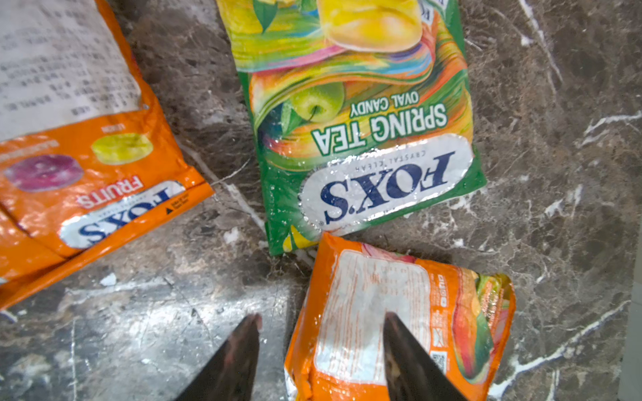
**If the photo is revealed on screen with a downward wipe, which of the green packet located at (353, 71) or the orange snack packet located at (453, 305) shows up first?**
the green packet

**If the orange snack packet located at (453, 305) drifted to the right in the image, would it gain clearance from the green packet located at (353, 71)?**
yes

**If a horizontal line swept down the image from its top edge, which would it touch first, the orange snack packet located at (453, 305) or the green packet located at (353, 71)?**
the green packet

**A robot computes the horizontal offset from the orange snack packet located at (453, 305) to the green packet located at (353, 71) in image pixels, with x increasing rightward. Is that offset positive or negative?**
negative

